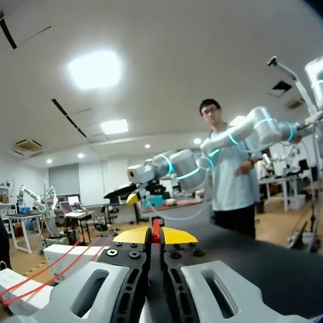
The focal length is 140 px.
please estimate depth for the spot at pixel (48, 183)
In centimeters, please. 451.8cm
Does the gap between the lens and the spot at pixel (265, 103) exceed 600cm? no
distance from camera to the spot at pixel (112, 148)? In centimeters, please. 428.6cm
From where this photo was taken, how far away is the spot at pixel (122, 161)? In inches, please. 191.3in
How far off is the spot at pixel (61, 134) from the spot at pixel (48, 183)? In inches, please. 128.4in
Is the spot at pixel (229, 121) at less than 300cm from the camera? no
